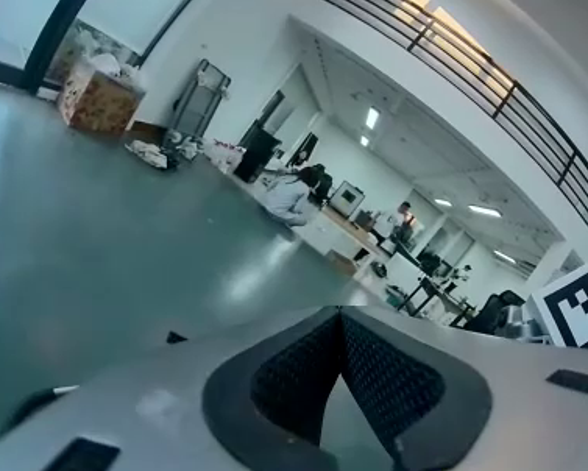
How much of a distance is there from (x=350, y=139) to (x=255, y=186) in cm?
406.9

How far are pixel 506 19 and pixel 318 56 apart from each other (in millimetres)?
3393

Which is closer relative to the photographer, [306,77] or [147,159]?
[147,159]

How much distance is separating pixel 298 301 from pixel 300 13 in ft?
11.585

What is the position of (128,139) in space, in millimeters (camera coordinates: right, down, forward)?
(-1639, -854, 1984)

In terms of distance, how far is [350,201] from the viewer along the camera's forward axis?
3.520 m

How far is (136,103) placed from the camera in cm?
180.7

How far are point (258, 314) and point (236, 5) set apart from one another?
9.645 ft

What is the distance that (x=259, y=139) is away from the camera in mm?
4316

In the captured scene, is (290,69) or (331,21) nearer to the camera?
(331,21)

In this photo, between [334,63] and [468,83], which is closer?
[468,83]

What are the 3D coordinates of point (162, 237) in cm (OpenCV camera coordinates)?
(-80.7, 3.3, 141.1)

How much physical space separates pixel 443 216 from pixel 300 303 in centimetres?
731.4

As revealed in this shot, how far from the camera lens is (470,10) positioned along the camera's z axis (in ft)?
6.101

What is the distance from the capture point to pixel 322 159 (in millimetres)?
7530

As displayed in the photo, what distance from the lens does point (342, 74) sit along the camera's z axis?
3859mm

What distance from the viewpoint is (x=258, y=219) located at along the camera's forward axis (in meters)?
2.703

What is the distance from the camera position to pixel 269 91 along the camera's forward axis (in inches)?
145.14

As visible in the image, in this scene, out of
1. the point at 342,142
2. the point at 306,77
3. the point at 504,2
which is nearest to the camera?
the point at 504,2

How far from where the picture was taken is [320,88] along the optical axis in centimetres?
529.5

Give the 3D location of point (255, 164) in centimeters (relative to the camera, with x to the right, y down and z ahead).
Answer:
(-77.7, -134.9, 443.1)

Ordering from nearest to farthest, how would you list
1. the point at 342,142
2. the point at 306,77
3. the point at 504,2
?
the point at 504,2 → the point at 306,77 → the point at 342,142

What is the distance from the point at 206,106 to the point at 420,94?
8.904 ft
